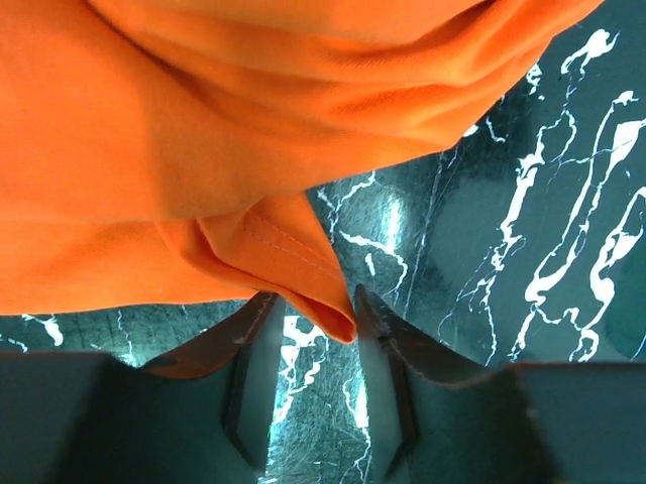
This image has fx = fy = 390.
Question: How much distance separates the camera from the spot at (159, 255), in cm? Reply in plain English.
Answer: In camera coordinates, the spot at (159, 255) has a depth of 12.5 centimetres.

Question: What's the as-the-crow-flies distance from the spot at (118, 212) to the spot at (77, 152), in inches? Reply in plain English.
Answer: The Euclidean distance from the spot at (118, 212) to the spot at (77, 152) measures 0.6 inches.

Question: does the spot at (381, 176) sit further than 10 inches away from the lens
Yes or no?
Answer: no

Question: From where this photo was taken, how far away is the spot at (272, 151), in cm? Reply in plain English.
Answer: From the lens, the spot at (272, 151) is about 9.7 centimetres away.

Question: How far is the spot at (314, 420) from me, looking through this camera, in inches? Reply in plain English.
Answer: The estimated depth of the spot at (314, 420) from the camera is 7.9 inches.

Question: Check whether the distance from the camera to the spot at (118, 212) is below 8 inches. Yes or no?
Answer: yes

